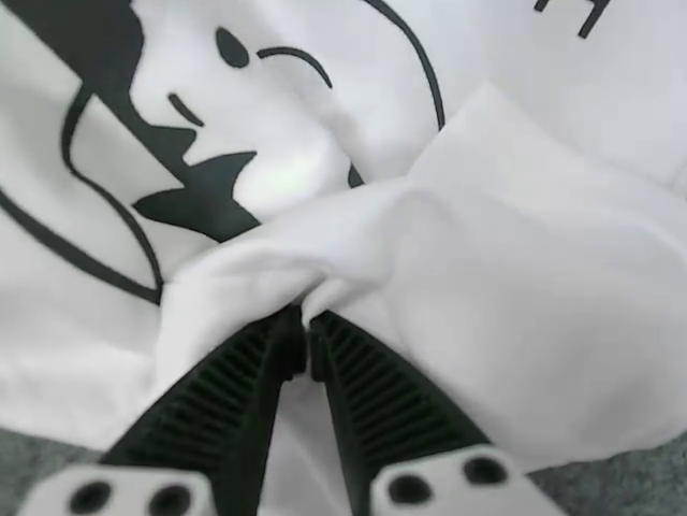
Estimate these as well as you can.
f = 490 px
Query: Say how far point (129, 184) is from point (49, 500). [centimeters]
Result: about 7.4 centimeters
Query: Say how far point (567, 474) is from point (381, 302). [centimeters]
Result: about 7.1 centimeters
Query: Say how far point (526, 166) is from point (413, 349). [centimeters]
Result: about 5.8 centimeters
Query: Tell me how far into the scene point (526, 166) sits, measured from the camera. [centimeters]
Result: about 13.1 centimeters
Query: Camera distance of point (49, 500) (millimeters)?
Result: about 71 millimeters
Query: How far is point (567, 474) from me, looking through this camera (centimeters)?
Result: about 13.6 centimeters
